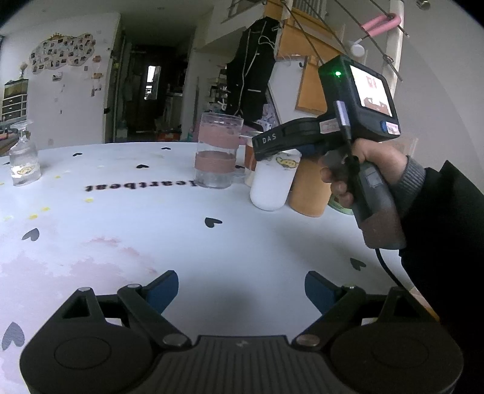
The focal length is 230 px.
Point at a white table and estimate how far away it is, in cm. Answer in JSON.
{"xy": [212, 242], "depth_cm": 25.5}
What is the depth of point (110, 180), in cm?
34.3
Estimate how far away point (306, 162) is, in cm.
33.2
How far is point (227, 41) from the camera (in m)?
1.450
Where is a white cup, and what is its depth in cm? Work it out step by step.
Location: (271, 185)
Edges: (254, 170), (291, 184)
Apparent size = √((291 - 254)² + (184 - 170)²) = 40 px
Real size ≈ 5.9 cm
Depth = focal length · real size / apparent size = 230 · 5.9 / 40 = 33.9 cm
